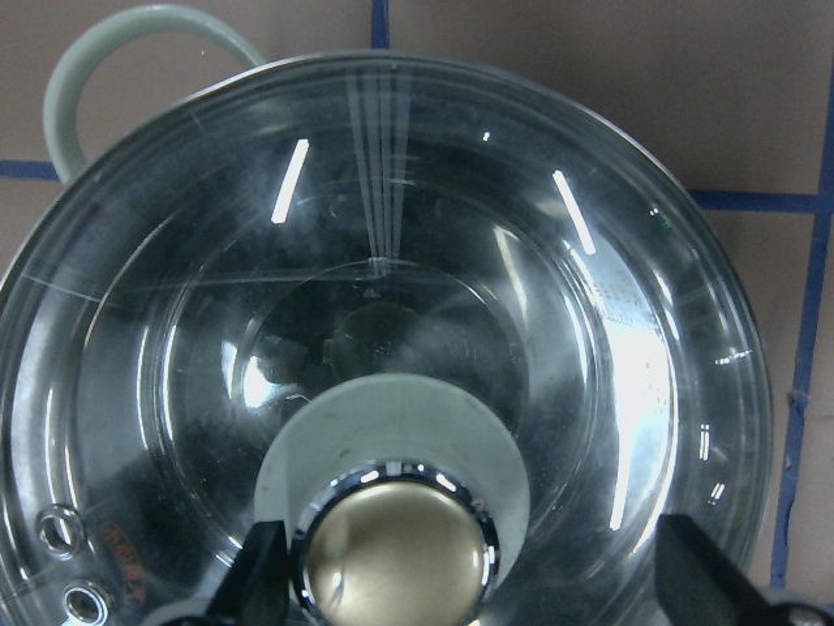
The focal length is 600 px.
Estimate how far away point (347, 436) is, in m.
0.143
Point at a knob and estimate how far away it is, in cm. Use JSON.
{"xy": [398, 554], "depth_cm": 12.7}
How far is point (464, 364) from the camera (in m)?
0.261
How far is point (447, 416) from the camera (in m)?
0.147
